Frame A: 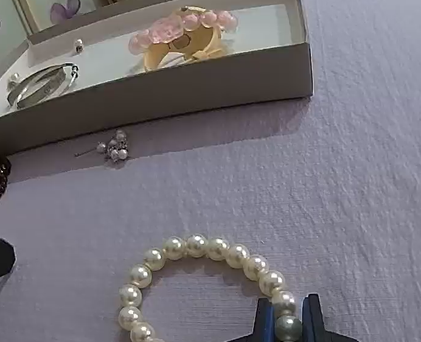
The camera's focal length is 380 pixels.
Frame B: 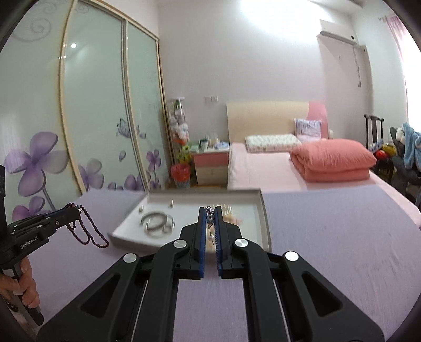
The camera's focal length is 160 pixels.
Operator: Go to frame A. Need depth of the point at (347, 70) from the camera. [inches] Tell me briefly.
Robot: Roughly 9.0 in.
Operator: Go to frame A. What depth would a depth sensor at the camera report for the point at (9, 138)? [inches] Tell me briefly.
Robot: Roughly 10.1 in.
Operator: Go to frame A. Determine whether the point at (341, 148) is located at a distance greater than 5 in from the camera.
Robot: yes
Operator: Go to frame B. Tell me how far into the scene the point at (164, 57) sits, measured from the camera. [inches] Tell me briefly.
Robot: Approximately 76.3 in.
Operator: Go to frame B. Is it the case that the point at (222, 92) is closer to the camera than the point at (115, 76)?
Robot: no
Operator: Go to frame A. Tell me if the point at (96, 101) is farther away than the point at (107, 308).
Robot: yes
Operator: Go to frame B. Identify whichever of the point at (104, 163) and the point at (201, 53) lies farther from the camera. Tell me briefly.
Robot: Farther: the point at (201, 53)
